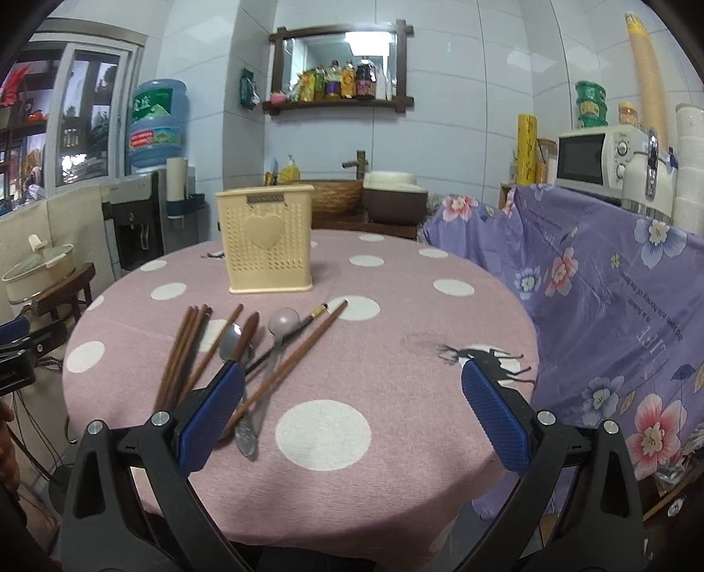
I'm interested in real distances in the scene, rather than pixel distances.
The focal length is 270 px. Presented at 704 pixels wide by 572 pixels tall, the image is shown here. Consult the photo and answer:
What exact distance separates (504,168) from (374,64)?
0.856 metres

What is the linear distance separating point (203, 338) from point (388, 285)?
289 mm

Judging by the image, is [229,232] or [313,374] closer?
[313,374]

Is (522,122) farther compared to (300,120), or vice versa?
(300,120)

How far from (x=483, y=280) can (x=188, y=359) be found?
48.1 cm

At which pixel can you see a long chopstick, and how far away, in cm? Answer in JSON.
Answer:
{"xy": [299, 357], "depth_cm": 26.5}

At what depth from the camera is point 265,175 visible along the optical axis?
1.303 m

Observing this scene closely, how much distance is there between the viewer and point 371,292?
0.412 meters

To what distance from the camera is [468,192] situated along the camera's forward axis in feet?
4.136

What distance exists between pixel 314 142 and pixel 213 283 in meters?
1.110

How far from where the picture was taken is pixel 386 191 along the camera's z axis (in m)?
0.851

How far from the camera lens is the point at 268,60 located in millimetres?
1070

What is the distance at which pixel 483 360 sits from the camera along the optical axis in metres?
0.256

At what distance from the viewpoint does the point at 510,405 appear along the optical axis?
2.79 inches

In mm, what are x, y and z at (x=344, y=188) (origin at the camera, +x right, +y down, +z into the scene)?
(-31, -355, 969)

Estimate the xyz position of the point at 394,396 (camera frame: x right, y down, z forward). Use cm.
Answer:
(3.6, 9.7, 21.7)

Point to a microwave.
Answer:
(590,161)

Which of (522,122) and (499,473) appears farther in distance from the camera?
(522,122)

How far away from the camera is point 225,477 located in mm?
132

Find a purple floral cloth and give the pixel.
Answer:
(616, 299)
